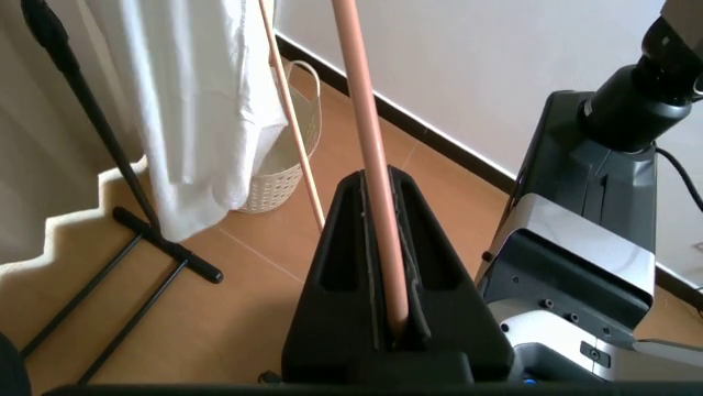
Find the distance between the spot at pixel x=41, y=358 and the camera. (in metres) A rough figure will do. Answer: 0.95 m
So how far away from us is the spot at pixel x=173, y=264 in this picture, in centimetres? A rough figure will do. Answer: 114 cm
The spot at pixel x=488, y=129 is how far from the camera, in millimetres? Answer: 1461 mm
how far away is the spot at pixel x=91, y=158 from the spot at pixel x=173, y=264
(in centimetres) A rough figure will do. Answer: 41 cm
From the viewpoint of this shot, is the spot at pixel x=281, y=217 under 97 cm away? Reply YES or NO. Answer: NO
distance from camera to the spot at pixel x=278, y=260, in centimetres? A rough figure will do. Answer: 123 cm
